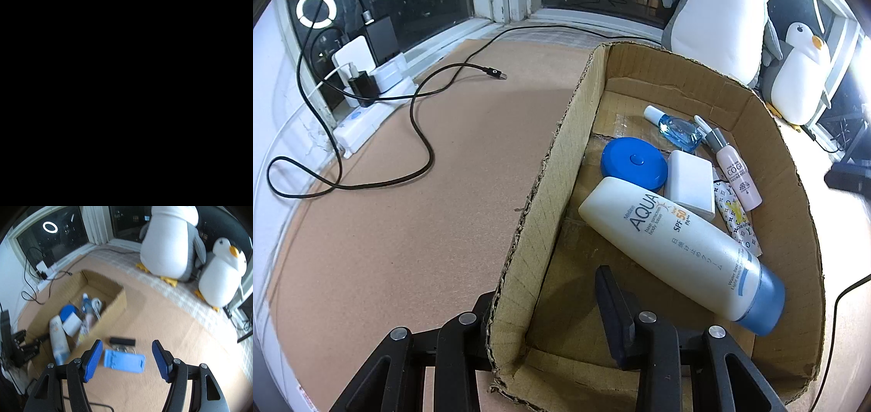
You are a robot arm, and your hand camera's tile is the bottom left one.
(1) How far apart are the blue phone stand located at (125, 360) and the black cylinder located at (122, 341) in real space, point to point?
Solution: Looks like 3.8cm.
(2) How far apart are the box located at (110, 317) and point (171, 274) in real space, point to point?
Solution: Looks like 20.4cm.
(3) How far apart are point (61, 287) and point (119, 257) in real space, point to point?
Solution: Looks like 26.2cm.
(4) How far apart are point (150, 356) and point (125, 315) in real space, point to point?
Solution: Looks like 10.7cm.
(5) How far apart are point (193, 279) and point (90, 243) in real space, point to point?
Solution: Looks like 57.5cm.
